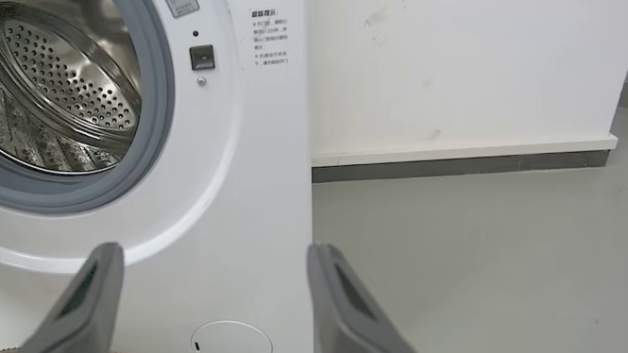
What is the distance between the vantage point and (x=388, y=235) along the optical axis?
998 millimetres

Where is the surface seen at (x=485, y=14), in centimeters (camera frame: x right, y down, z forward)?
(32.1, -30.8, 103.1)

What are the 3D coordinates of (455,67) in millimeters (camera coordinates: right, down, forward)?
(279, -219, 1072)

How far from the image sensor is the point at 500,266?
914 millimetres

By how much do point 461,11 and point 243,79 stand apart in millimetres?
716

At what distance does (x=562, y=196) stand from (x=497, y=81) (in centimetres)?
27.8

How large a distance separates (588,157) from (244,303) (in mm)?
942

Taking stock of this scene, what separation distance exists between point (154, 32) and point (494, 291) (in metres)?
0.706

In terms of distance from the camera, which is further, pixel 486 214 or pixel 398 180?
pixel 398 180

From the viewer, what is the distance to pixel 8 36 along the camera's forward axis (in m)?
0.769

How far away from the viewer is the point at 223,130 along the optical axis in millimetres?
475

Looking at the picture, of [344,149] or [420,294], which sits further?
[344,149]

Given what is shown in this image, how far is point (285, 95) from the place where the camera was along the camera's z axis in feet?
1.462

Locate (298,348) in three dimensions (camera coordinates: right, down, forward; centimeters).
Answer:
(-1.9, 23.4, 62.5)

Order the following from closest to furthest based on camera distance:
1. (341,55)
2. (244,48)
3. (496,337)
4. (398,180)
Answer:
(244,48) → (496,337) → (341,55) → (398,180)

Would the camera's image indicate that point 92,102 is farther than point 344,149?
No

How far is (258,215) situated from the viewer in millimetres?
510

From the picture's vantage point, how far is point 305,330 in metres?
0.607

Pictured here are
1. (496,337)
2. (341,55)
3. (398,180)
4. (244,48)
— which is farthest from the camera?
(398,180)

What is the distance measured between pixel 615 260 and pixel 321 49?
2.170 ft

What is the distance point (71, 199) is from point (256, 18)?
0.981 ft

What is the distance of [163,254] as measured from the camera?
20.91 inches

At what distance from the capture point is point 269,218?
1.685ft
